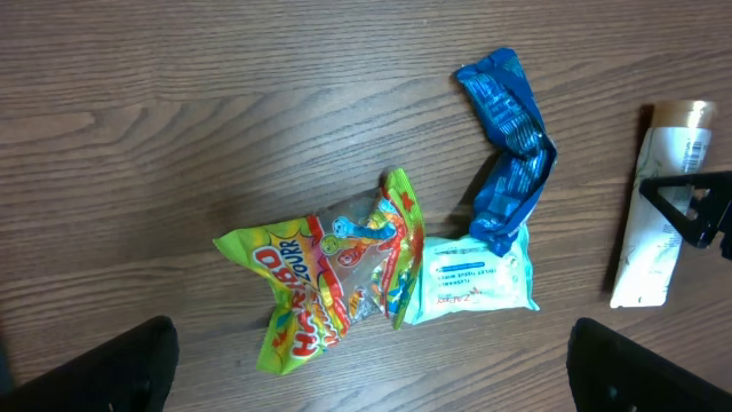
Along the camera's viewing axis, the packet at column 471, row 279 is 332 millimeters out.
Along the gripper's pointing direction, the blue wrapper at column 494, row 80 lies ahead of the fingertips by 261 millimeters.
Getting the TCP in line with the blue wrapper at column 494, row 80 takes 108 millimeters right and 30 millimeters up.
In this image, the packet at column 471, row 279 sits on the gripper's right.
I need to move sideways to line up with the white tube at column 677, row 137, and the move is 295 millimeters right.
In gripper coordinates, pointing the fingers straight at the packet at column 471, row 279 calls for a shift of 93 millimeters right and 132 millimeters down.
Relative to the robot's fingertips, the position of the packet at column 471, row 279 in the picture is higher.
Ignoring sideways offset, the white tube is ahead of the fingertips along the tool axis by 273 millimeters.
